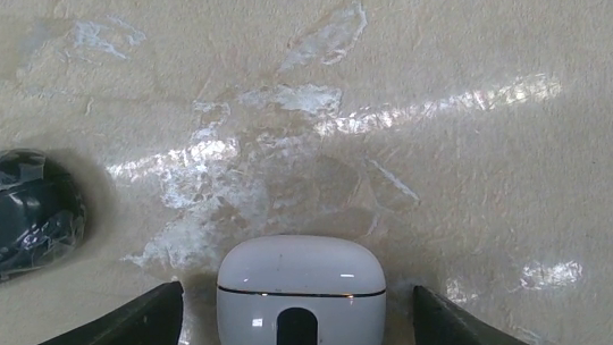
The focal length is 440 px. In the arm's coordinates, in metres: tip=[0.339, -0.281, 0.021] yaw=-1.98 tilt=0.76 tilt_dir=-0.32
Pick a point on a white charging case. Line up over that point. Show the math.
White charging case: pixel (302, 299)
Where the gripper would land: (296, 293)
Gap right in the picture ≈ 0.004 m
Gap up in the picture ≈ 0.003 m
Picture right, in the arm's axes = (cos(yaw), sin(yaw)) = (cos(-1.98), sin(-1.98)) = (-0.398, -0.917)
Picture up, in the arm's axes = (-sin(yaw), cos(yaw)) = (0.917, -0.398)
Move = gap right × picture right + gap up × picture up = 0.004 × (-0.398, -0.917) + 0.003 × (0.917, -0.398) = (0.001, -0.005) m
Goal = tip + move = (0.339, -0.281) + (0.001, -0.005) = (0.340, -0.286) m
Length of the move = √(0.001² + (-0.005)²) = 0.005 m
Lined up before the move (within 0.02 m)? 0.005 < 0.02, so yes
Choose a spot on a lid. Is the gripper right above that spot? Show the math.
Lid: pixel (284, 264)
Where the gripper would land: (296, 293)
Gap right in the picture ≈ -0.001 m
Gap up in the picture ≈ 0.013 m
Picture right, in the arm's axes = (cos(yaw), sin(yaw)) = (cos(-1.98), sin(-1.98)) = (-0.398, -0.917)
Picture up, in the arm's axes = (-sin(yaw), cos(yaw)) = (0.917, -0.398)
Move = gap right × picture right + gap up × picture up = -0.001 × (-0.398, -0.917) + 0.013 × (0.917, -0.398) = (0.012, -0.004) m
Goal = tip + move = (0.339, -0.281) + (0.012, -0.004) = (0.351, -0.285) m
Length of the move = √(0.012² + (-0.004)²) = 0.013 m
Lined up (within 0.02 m)? 0.013 < 0.02, so yes
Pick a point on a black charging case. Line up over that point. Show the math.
Black charging case: pixel (16, 204)
Where the gripper would land: (296, 293)
Gap right in the picture ≈ -0.082 m
Gap up in the picture ≈ 0.030 m
Picture right, in the arm's axes = (cos(yaw), sin(yaw)) = (cos(-1.98), sin(-1.98)) = (-0.398, -0.917)
Picture up, in the arm's axes = (-sin(yaw), cos(yaw)) = (0.917, -0.398)
Move = gap right × picture right + gap up × picture up = -0.082 × (-0.398, -0.917) + 0.030 × (0.917, -0.398) = (0.060, 0.063) m
Goal = tip + move = (0.339, -0.281) + (0.060, 0.063) = (0.399, -0.218) m
Length of the move = √(0.060² + 0.063²) = 0.087 m
Lined up before the move (within 0.02 m)? 0.087 ≥ 0.02, so no
